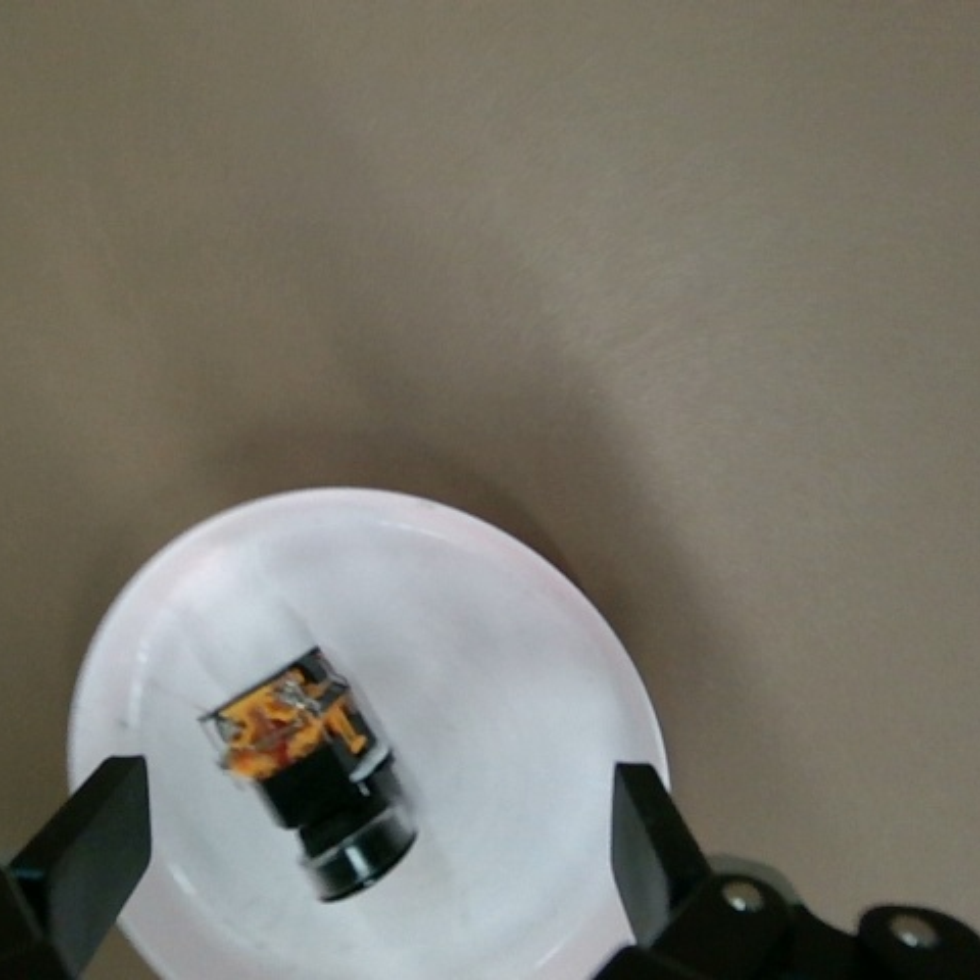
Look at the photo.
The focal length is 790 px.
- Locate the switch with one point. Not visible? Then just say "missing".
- (311, 768)
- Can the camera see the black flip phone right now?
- no
